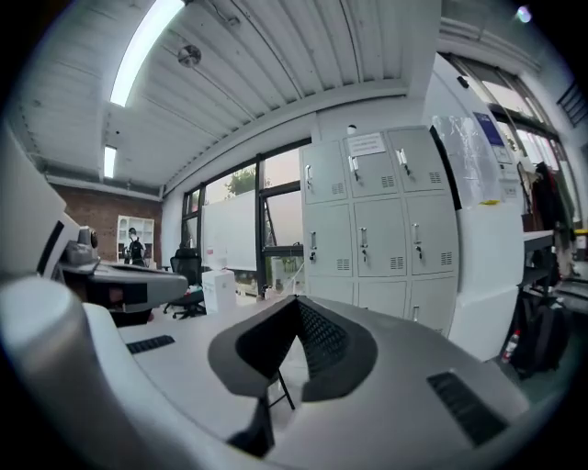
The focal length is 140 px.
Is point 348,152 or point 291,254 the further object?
point 291,254

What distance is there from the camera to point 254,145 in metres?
1.848

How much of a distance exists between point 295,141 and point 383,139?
4.801 ft

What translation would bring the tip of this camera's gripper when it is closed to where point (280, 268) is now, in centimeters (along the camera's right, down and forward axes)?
(-23.4, 49.7, 189.1)

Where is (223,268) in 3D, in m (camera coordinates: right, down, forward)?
(-0.869, 0.445, 1.512)

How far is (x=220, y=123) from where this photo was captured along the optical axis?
1.593 meters

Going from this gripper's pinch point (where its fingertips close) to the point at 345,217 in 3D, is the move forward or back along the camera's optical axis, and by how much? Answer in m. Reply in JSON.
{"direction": "forward", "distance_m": 0.671}

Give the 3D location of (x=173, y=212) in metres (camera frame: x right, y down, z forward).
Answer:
(-3.204, -0.481, 2.894)

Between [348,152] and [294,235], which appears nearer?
[348,152]

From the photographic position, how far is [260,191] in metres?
1.947

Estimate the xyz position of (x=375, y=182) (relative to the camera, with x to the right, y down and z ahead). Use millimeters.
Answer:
(448, -280, 715)

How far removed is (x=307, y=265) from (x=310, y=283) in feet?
0.371

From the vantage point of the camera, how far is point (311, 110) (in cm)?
136.7

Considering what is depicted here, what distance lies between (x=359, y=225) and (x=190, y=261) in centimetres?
251.0

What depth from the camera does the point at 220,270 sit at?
1530 millimetres

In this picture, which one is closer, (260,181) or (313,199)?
(313,199)

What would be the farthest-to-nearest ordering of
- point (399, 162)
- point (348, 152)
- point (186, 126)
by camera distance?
point (186, 126), point (348, 152), point (399, 162)

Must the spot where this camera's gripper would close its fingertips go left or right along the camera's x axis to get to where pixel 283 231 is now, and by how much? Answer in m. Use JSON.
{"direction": "left", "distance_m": 0.186}

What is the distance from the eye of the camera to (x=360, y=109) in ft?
3.879

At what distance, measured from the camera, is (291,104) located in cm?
140.1

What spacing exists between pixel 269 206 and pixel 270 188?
266 millimetres

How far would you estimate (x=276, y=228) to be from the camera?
2.004 meters

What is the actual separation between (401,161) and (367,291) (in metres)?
0.778

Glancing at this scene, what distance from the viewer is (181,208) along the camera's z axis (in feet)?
10.144

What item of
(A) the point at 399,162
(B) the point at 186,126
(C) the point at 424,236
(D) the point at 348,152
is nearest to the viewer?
(C) the point at 424,236

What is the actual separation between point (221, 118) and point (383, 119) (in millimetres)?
2061

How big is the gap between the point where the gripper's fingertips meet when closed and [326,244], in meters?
0.733
